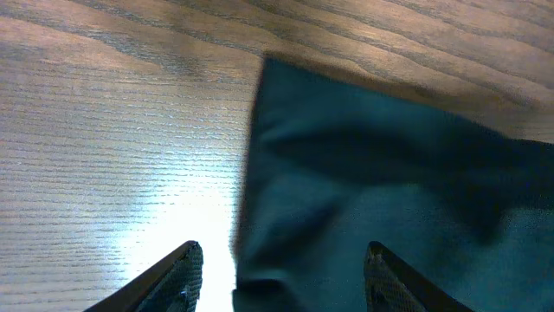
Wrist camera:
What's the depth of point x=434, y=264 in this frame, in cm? Looks like 18.8 centimetres.
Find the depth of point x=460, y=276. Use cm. Point x=460, y=276 sits about 18.4 centimetres away.
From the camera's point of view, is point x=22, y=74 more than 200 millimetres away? No.
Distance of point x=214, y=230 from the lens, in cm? Approximately 19.2 centimetres.
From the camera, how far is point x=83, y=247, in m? The camera is 0.172 metres from point x=83, y=247.
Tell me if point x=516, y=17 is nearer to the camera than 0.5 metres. Yes.
